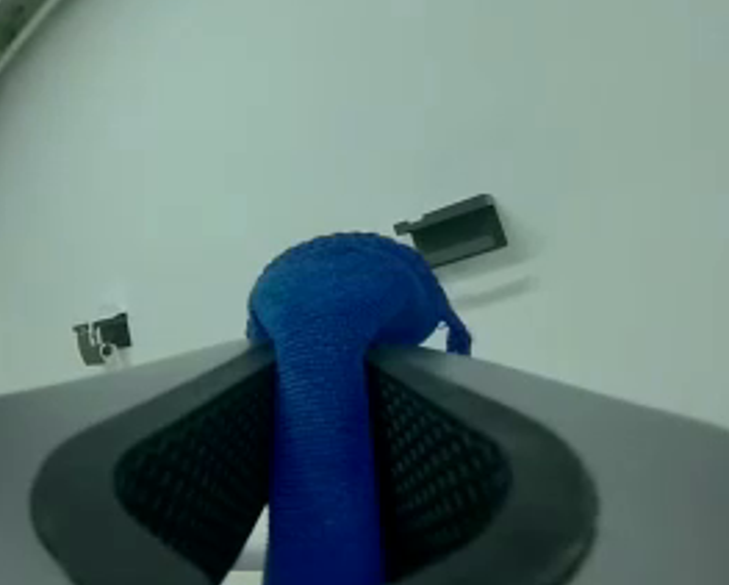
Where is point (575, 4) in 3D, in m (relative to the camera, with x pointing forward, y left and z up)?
(0.606, -0.411, 0.495)

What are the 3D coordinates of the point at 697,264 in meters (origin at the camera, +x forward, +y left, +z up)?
(0.629, -0.556, 0.006)

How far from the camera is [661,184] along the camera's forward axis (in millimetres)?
626

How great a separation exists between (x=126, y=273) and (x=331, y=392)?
1347mm

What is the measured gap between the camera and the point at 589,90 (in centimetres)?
63.8

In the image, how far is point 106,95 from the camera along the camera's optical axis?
1.198 meters

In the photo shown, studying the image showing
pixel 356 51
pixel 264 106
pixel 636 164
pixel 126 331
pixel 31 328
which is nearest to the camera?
pixel 636 164

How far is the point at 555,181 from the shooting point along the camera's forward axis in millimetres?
698

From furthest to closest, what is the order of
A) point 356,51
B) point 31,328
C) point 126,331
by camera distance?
1. point 31,328
2. point 126,331
3. point 356,51

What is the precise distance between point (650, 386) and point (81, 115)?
6.088ft

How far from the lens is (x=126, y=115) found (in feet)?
3.800

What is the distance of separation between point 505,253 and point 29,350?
6.523 feet

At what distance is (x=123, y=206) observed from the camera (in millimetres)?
1206

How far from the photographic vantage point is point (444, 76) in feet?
2.416

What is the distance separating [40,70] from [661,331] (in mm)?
2395

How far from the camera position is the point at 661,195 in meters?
0.631

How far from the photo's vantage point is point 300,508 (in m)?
0.106

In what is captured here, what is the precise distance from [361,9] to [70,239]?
1.340 meters

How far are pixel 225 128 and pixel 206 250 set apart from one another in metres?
0.327

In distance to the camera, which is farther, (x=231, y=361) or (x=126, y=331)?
(x=126, y=331)

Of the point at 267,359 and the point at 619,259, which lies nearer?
the point at 267,359

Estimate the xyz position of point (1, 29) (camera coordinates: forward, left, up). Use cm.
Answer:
(153.1, 208.6, 130.6)

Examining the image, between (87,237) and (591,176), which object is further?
(87,237)
